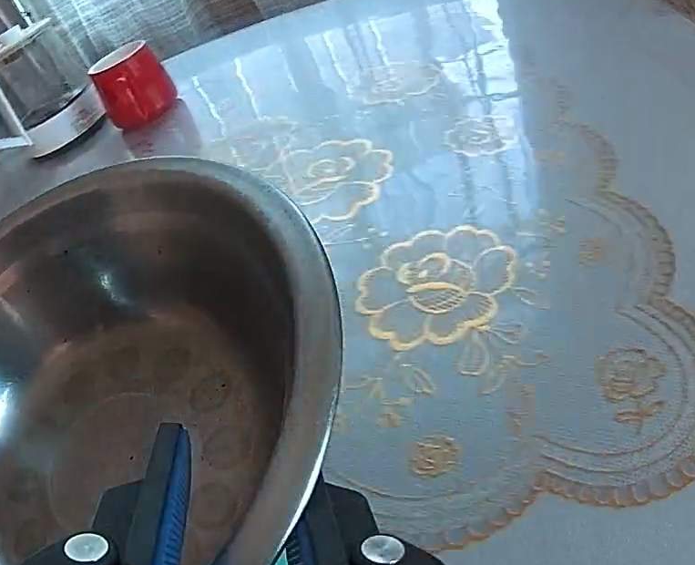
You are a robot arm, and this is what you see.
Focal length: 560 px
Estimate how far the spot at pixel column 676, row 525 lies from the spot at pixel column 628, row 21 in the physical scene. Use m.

roughly 0.481 meters

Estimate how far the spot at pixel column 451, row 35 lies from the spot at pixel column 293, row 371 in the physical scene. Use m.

roughly 0.524 meters

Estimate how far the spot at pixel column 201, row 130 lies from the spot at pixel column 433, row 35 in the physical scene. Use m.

roughly 0.268 meters

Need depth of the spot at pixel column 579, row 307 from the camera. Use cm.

roughly 26.7 centimeters

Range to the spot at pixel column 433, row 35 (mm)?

roughly 555 millimeters

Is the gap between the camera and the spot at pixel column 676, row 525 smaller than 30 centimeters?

yes

